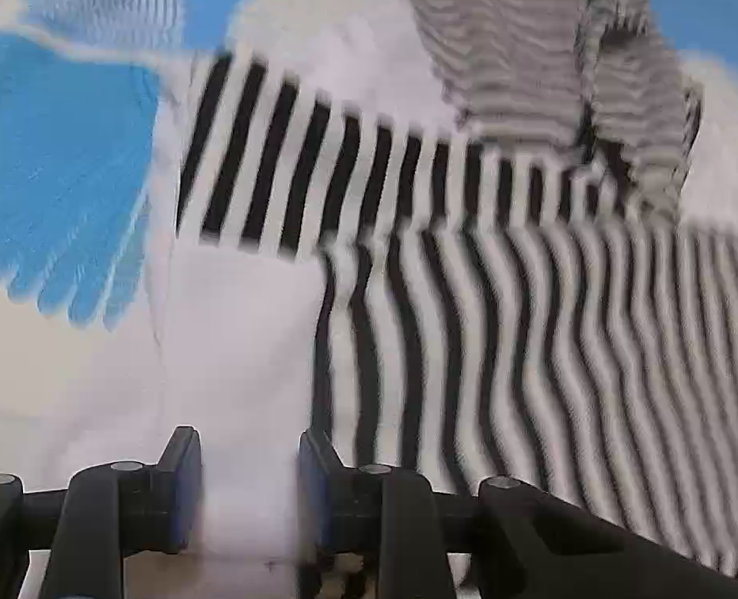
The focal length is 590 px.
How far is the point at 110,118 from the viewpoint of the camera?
0.809 ft

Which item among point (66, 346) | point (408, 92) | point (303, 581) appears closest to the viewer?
point (303, 581)

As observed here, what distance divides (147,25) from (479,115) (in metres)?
0.18

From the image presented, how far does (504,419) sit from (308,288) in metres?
0.09

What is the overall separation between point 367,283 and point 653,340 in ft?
0.45

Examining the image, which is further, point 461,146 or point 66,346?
point 461,146

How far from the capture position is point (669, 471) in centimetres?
21.7

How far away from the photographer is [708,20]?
1.598 feet

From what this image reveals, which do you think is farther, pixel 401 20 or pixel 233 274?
pixel 401 20

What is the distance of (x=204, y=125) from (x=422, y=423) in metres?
0.14

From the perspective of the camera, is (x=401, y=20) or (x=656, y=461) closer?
(x=656, y=461)

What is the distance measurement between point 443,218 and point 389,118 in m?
0.06

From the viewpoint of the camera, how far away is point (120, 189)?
0.752ft

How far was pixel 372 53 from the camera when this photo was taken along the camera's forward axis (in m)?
0.29

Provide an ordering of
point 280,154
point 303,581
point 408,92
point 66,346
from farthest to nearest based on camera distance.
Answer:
point 408,92, point 280,154, point 66,346, point 303,581

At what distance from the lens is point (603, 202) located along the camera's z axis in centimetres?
28.0

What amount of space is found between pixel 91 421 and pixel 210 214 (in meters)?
0.09

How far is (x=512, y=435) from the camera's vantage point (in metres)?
0.21

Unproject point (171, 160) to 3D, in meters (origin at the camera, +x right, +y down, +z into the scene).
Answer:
(-0.078, -0.057, 0.224)

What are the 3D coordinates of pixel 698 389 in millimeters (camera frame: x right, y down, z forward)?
(156, 41, 242)

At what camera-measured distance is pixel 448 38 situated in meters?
0.31

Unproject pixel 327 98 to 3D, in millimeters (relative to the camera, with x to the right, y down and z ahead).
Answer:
(-16, -88, 250)

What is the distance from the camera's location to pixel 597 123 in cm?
30.6
